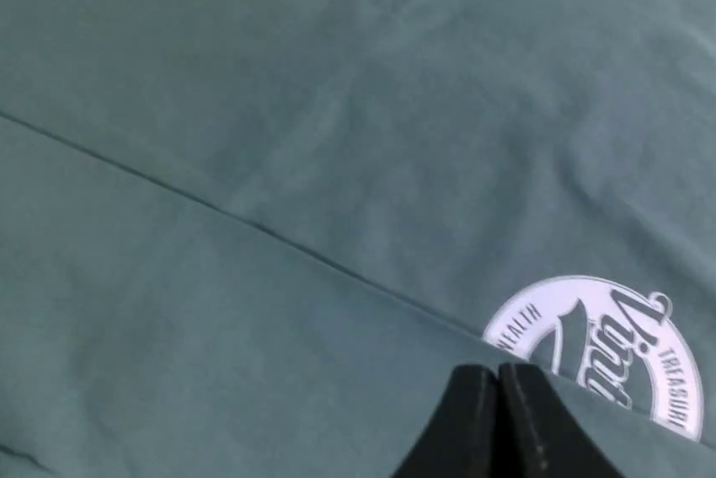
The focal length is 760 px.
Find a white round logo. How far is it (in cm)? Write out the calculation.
Pixel: (569, 307)
Opposite edges: (520, 292), (699, 377)
Span in pixels = sqrt((699 - 520)**2 + (377 - 292)**2) = 198 px
Physical span ~ 7.2 cm
Distance = focal length * physical span / span in pixels = 760 * 7.2 / 198 = 27.6 cm
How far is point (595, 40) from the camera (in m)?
0.331
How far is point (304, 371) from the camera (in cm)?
26.5
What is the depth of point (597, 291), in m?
0.289
